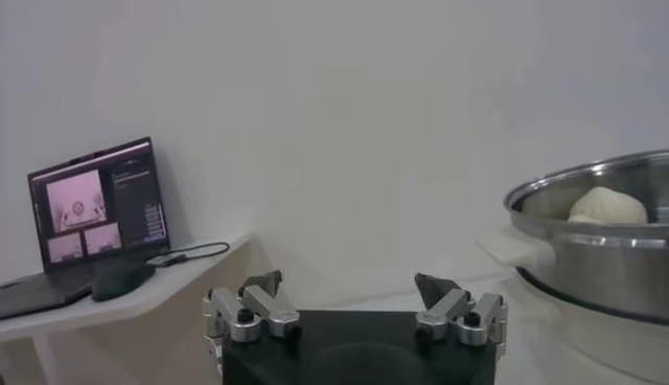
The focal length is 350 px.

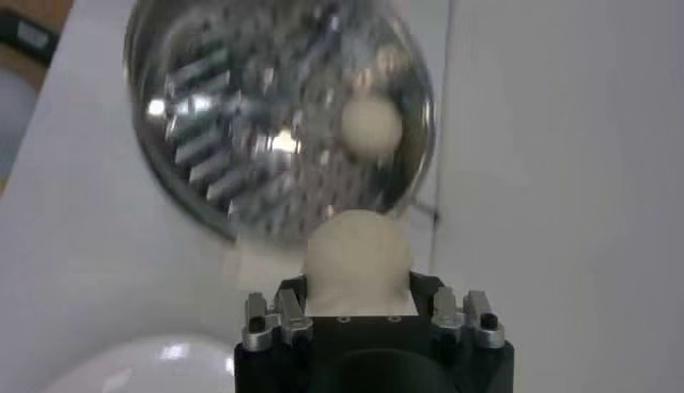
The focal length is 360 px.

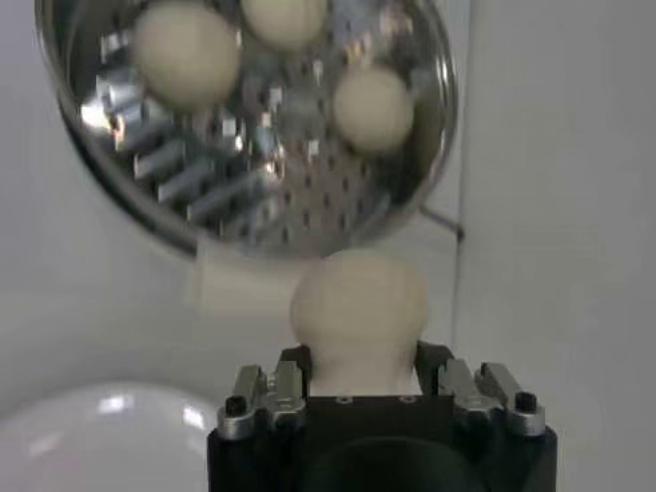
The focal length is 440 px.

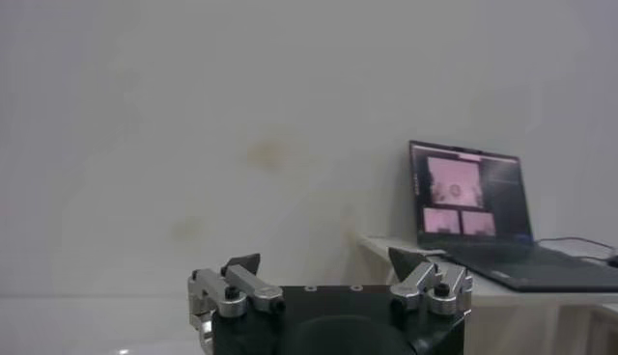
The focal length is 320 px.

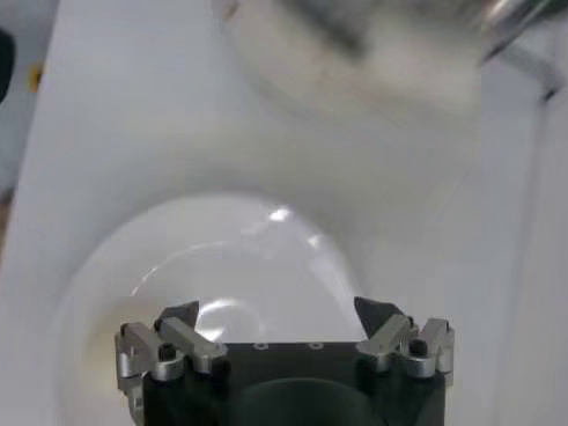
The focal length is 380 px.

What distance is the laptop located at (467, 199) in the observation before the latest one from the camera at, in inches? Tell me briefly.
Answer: Depth: 31.9 in.
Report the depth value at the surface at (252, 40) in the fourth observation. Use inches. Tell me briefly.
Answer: Close to 27.6 in.
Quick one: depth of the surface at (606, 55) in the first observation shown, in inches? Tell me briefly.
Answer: Depth: 23.6 in.
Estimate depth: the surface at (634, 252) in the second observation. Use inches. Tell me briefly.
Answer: I'd estimate 22.4 in.
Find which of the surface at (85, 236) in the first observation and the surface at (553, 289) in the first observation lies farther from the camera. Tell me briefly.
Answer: The surface at (85, 236) in the first observation is further.
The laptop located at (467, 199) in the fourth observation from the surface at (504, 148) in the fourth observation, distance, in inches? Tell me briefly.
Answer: 10.2 in or so.
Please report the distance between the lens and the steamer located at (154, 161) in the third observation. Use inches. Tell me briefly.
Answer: I'd estimate 12.4 in.
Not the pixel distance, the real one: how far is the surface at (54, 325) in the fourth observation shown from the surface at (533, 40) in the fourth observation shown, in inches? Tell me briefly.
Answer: Close to 52.7 in.
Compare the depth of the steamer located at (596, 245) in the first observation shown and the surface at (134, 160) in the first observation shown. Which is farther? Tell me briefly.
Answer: The surface at (134, 160) in the first observation shown sits farther back.
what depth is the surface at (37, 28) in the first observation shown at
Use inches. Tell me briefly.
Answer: The depth is 35.1 in.
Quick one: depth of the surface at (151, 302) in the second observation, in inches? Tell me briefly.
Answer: 17.1 in or so.
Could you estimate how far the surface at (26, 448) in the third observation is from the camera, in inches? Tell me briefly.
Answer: 15.3 in or so.
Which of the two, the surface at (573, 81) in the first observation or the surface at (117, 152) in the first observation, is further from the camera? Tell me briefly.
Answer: My answer is the surface at (117, 152) in the first observation.
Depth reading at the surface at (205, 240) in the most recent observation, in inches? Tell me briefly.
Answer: 15.2 in from the camera.
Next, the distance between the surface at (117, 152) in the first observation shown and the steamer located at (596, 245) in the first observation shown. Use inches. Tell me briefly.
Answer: I get 37.1 in.
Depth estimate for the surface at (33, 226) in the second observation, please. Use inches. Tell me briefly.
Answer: It's about 15.7 in away.
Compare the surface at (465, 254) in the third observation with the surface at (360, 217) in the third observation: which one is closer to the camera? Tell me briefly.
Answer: The closer one is the surface at (360, 217) in the third observation.
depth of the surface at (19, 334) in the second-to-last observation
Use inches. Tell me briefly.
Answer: Close to 19.1 in.
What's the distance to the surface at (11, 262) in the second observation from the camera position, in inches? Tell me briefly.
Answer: Its depth is about 15.2 in.
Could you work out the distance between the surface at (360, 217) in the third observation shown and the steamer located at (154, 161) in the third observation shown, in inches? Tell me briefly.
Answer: Somewhere around 6.4 in.
